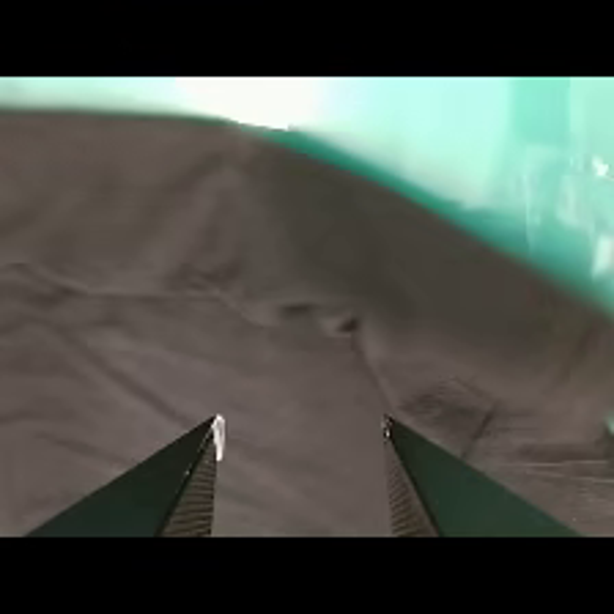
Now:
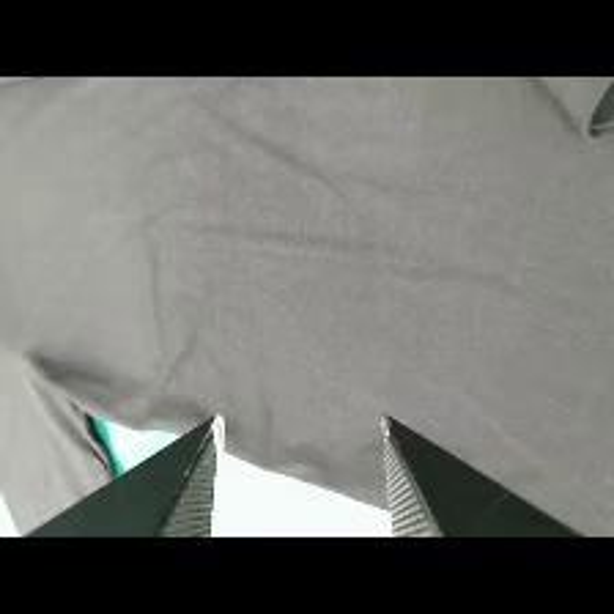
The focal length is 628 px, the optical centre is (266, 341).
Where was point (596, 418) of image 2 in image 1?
out of view
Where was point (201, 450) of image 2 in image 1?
on the gripper
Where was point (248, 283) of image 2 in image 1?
hidden
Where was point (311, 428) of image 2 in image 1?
out of view
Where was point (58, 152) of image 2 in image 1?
out of view
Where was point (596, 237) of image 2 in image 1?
hidden
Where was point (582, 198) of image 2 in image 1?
hidden
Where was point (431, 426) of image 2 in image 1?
out of view
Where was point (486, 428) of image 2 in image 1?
out of view
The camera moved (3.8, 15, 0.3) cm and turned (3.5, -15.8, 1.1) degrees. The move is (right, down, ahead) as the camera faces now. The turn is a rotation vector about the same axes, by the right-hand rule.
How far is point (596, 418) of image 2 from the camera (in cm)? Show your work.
In image 1: out of view, so can't triangulate
Depth ≈ 29.6 cm
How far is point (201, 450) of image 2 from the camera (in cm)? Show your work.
In image 1: it moves with the camera, so can't triangulate
Depth ≈ 14.1 cm
